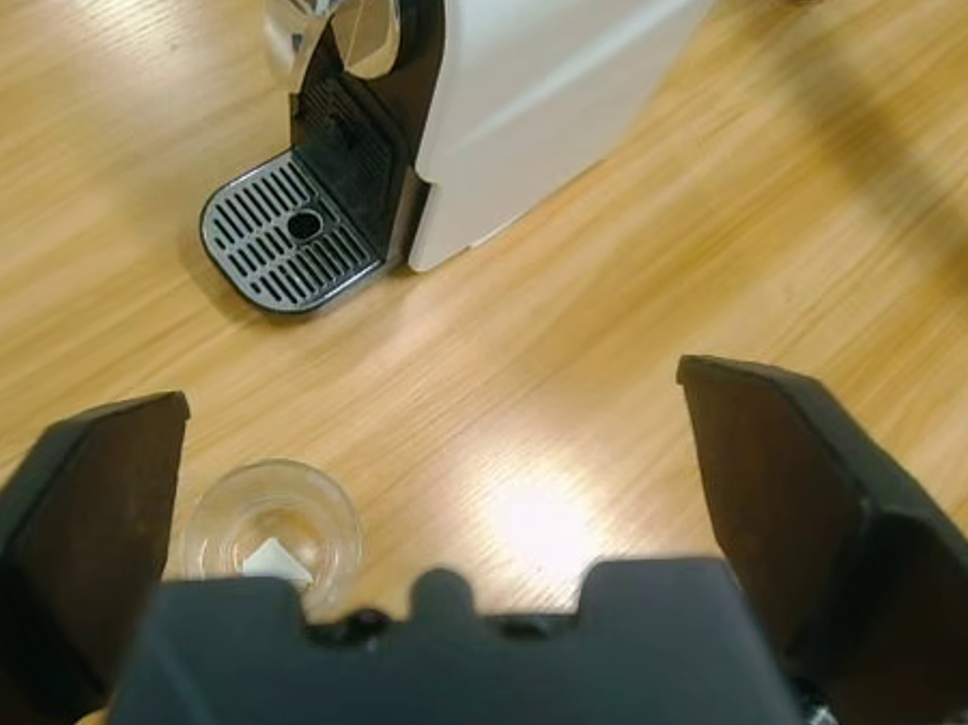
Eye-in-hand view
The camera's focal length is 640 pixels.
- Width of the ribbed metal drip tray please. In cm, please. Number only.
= 8.2
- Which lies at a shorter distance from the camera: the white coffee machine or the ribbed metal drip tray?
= white coffee machine
